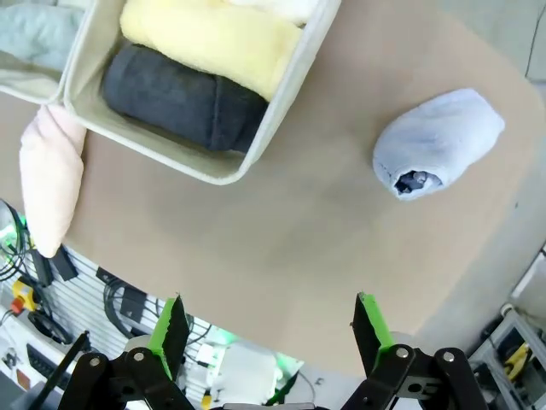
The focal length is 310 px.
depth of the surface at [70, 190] ~39.6 cm
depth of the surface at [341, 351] ~50.9 cm
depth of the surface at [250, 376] ~61.2 cm
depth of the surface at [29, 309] ~70.1 cm
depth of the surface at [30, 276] ~69.1 cm
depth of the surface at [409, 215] ~41.0 cm
